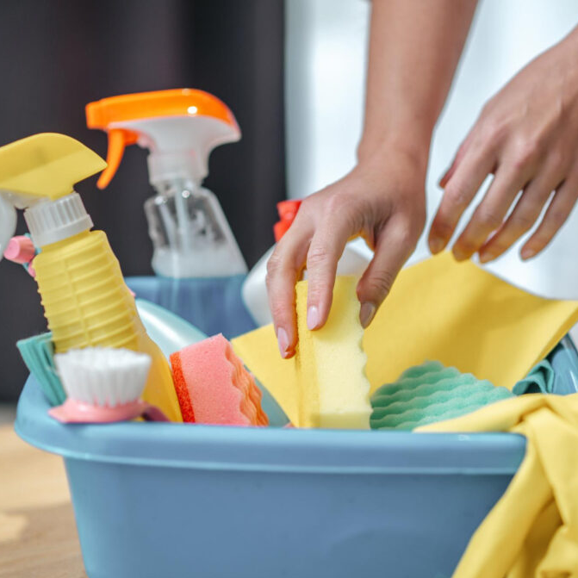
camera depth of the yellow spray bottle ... 0.665 m
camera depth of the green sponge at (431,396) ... 0.748 m
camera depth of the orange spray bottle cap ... 0.975 m
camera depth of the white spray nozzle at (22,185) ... 0.659 m
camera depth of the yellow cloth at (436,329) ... 0.889 m
